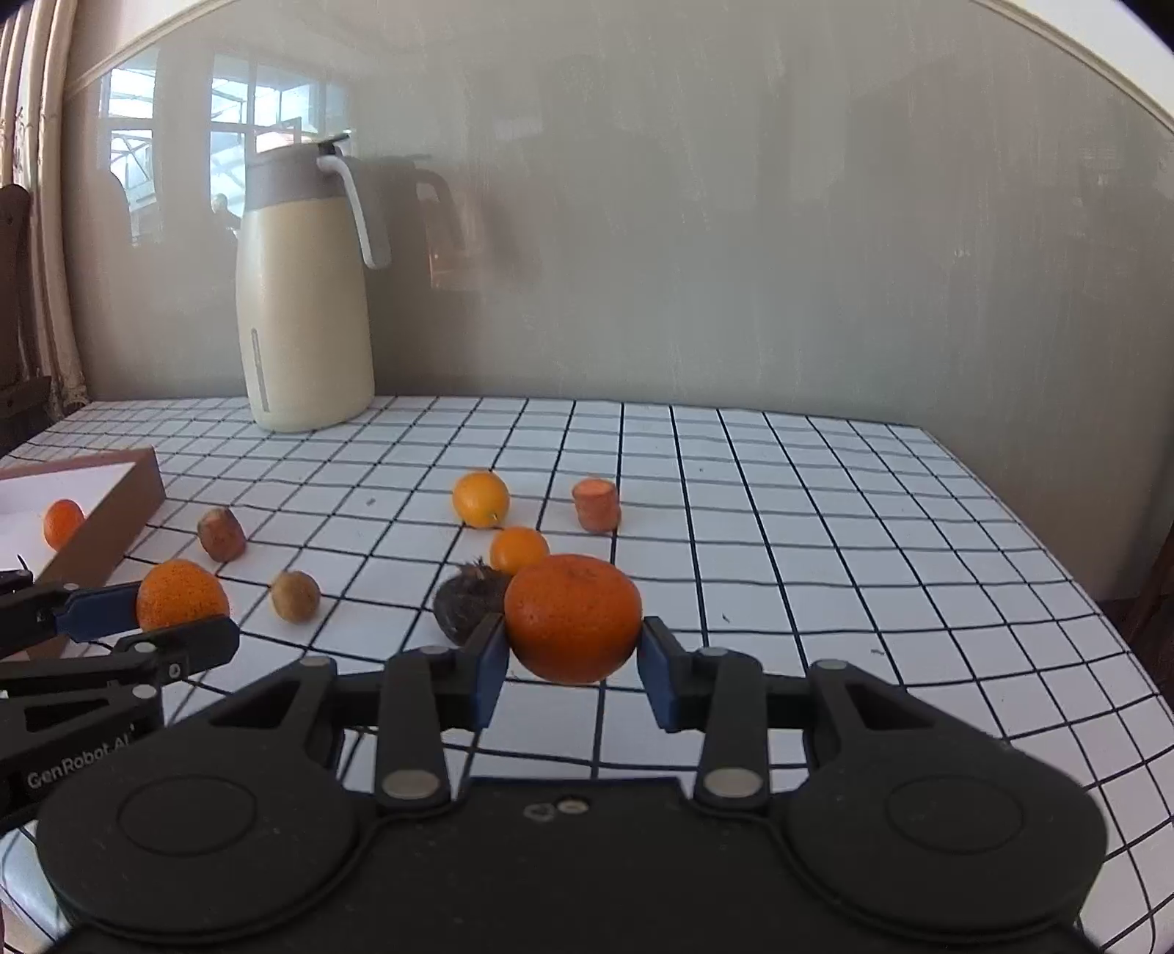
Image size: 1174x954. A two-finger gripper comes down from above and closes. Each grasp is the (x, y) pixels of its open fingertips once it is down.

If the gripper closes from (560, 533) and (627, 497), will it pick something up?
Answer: Yes

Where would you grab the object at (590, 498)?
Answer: [[557, 512], [635, 515]]

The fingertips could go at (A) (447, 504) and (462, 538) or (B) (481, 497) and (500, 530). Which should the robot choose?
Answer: B

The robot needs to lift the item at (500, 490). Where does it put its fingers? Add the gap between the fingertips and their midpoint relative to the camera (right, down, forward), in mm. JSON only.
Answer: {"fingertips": [[430, 516], [533, 512]], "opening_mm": 64, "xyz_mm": [-56, 10, 331]}

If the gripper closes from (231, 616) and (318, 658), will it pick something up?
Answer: No

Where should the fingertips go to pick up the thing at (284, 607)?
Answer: [[259, 624], [342, 594]]

